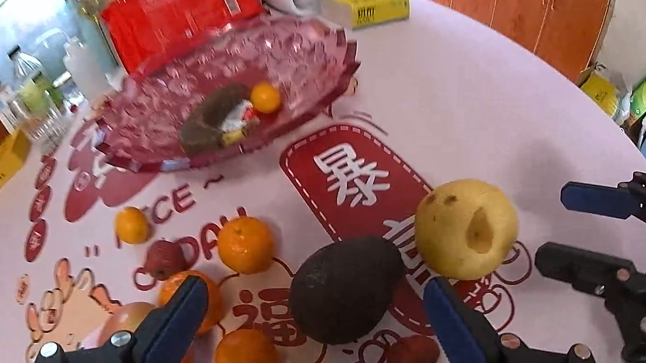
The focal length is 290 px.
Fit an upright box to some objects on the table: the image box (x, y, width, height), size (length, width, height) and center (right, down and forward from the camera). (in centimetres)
- dark avocado: [289, 237, 116, 108]; [7.2, 4.8, 5.1]; [1.7, 6.5, 16.2] cm
- yellow pear: [415, 179, 104, 101]; [6.5, 5.6, 5.8]; [9.2, 3.8, 17.3] cm

